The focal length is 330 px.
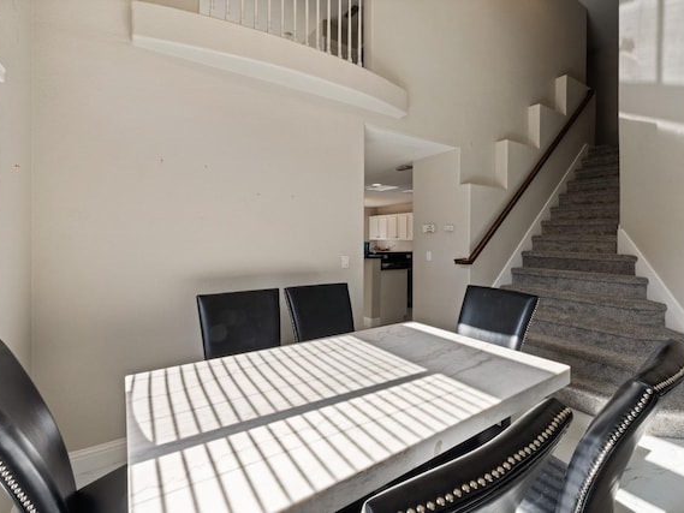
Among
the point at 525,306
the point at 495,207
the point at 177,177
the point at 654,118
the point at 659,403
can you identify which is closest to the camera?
the point at 659,403

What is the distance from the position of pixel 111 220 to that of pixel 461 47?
12.1 ft

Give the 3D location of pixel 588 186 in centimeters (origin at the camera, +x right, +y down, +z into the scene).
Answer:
(317, -90, 418)

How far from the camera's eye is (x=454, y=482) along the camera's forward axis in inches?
18.7

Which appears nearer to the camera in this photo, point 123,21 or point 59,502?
point 59,502

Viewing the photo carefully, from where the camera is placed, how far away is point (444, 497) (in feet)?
1.48

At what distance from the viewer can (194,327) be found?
85.4 inches

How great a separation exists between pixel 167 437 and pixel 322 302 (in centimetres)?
139

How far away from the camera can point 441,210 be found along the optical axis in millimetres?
3802

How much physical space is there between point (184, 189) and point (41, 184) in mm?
685

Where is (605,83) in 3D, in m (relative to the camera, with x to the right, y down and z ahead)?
(4.62, -3.04, 5.70)

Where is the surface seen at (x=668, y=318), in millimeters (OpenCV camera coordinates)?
(2576, 492, 2547)

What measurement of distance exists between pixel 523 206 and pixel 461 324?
2.61 m

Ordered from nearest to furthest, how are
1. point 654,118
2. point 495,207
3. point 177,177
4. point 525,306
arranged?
1. point 525,306
2. point 177,177
3. point 654,118
4. point 495,207

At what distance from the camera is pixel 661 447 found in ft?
6.28

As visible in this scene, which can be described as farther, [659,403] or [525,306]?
[525,306]

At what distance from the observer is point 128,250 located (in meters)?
1.98

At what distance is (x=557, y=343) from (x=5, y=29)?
3865mm

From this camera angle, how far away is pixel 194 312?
217 centimetres

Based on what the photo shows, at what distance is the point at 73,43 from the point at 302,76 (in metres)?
1.29

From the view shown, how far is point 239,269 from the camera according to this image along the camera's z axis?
234cm

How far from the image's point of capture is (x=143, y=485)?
27.9 inches

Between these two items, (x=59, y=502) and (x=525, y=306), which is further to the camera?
(x=525, y=306)
